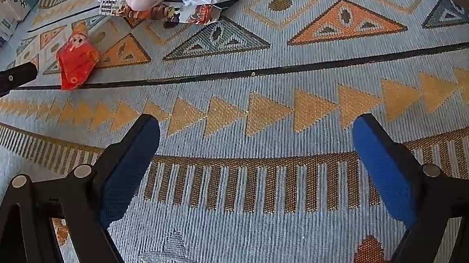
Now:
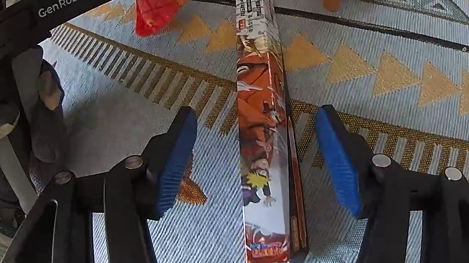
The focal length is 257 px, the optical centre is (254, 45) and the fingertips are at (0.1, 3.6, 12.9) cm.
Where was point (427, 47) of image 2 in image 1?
[215, 83]
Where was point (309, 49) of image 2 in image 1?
[126, 111]
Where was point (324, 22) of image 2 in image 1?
[138, 86]
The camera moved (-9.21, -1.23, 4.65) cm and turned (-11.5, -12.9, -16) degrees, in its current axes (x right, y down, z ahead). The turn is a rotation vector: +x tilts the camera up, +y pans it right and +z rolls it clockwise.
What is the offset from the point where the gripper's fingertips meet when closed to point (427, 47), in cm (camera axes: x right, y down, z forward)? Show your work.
Match in image 1: (215, 83)
Lens distortion: too large to triangulate
Depth by eye ≈ 12.8 cm
Right of the camera ≈ 10.3 cm
Down from the camera ≈ 0.1 cm
Offset = (right, down, depth) − fingertips = (10.3, 0.1, 12.8) − (0.1, 3.6, 12.9) = (10.2, -3.5, -0.1) cm
Is that point where the fingertips would close? no
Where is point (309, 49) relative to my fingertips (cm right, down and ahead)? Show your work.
Match in image 1: (126, 111)
Lens distortion: too large to triangulate
Depth by eye ≈ 15.0 cm
Right of the camera = (x − centre x) × depth ÷ focal length = (309 − 254) × 15.0 ÷ 257 = 3.2 cm
Down from the camera = (y − centre y) × depth ÷ focal length = (49 − 45) × 15.0 ÷ 257 = 0.2 cm
Offset = (right, down, depth) − fingertips = (3.2, 0.2, 15.0) − (0.1, 3.6, 12.9) = (3.1, -3.4, 2.1) cm
Is that point where the fingertips would close? no
